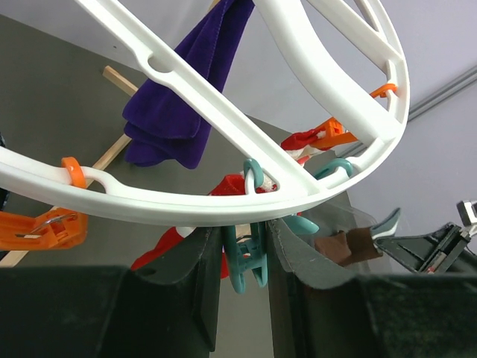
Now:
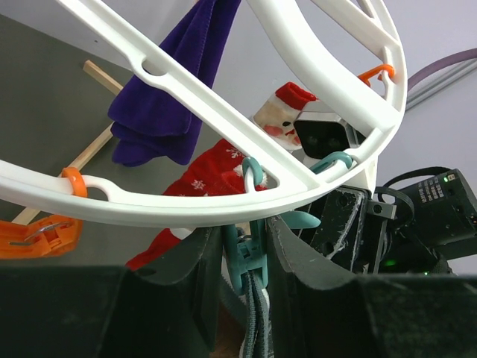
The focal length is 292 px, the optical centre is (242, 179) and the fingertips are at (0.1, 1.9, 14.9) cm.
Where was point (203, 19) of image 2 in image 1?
[213, 27]
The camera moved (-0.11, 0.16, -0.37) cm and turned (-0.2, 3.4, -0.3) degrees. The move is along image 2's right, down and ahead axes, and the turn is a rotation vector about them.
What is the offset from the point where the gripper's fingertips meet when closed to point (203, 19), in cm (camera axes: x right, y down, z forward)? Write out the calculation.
In image 1: (213, 27)
Lens distortion: small
Without the rotation = (213, 27) rotated by (0.2, -3.4, 0.3) degrees = (196, 24)
Parallax in x = 196 - 203 = -7 px, too small to triangulate
Depth ≈ 29.8 cm
Right of the camera ≈ -4.0 cm
Down from the camera ≈ -16.5 cm
Offset = (right, down, depth) - fingertips = (-4.0, -16.5, 29.8) - (0.1, 1.9, 14.9) = (-4.1, -18.4, 14.9) cm
Between the fingers? no
